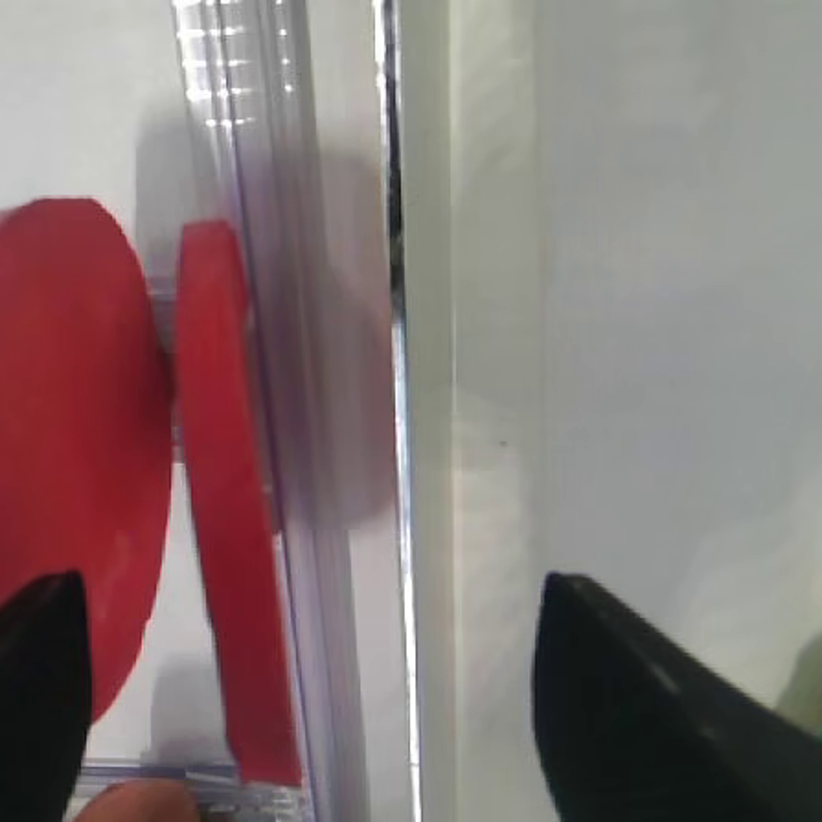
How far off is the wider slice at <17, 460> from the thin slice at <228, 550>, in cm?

2.9 cm

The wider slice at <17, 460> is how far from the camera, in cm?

11.2 cm

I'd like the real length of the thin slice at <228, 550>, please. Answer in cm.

7.7 cm

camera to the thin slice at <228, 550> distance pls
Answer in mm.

105 mm

